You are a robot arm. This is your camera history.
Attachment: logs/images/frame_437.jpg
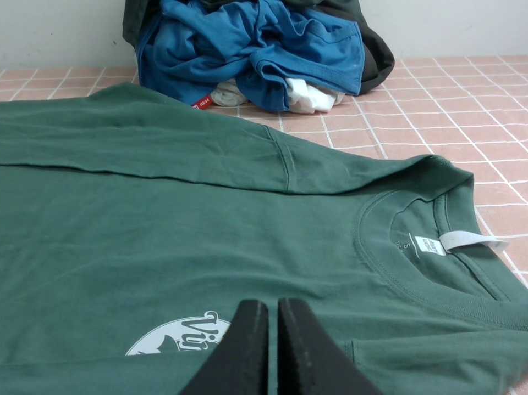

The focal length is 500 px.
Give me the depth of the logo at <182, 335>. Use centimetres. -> approx. 29.5 cm
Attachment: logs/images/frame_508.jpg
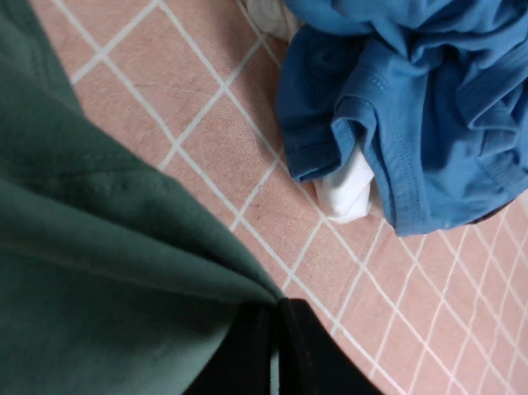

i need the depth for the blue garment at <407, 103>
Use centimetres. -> approx. 24.3 cm
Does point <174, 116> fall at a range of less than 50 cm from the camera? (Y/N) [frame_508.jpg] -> Y
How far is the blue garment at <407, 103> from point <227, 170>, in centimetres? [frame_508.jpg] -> approx. 9.3 cm
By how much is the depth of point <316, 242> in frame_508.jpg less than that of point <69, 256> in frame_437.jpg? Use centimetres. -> 6.2 cm
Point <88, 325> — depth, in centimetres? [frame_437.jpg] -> approx. 30.2 cm
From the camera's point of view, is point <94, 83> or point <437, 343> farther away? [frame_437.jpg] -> point <94, 83>
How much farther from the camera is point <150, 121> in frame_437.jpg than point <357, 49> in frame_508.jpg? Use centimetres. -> 27.0 cm
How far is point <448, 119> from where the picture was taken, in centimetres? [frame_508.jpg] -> approx. 25.8 cm
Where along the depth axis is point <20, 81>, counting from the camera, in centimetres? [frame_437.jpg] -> approx. 71.7 cm
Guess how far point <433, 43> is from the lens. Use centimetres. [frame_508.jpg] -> approx. 22.7 cm
